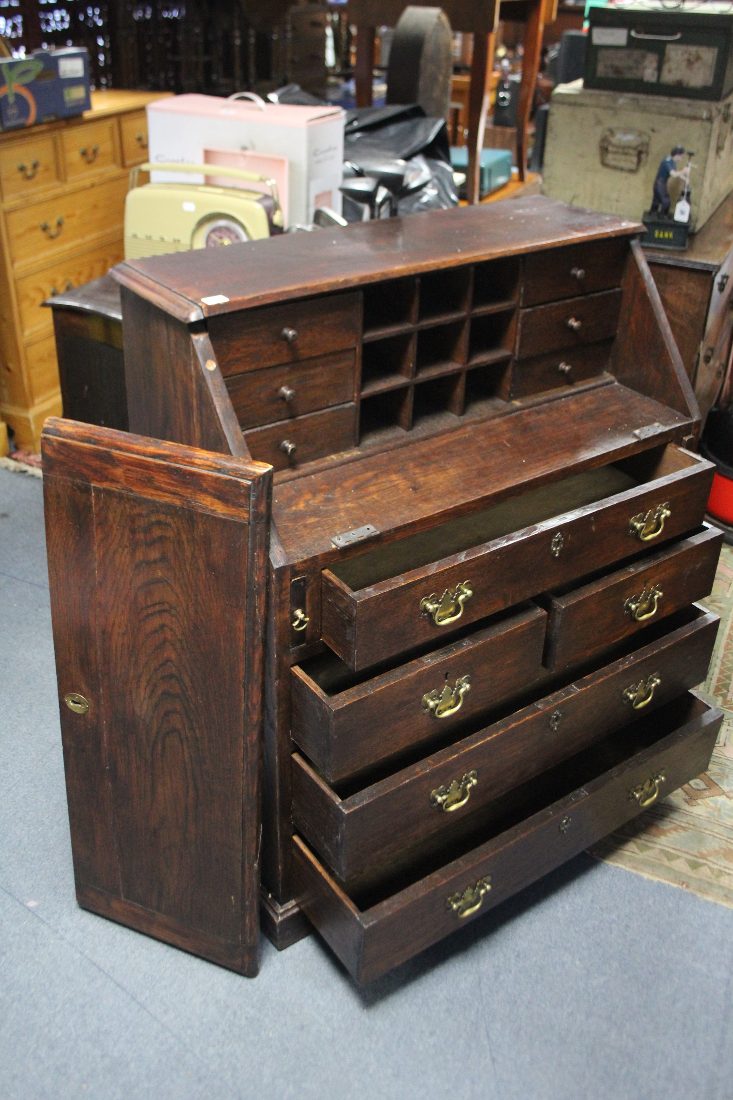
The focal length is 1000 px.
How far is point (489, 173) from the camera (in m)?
4.289
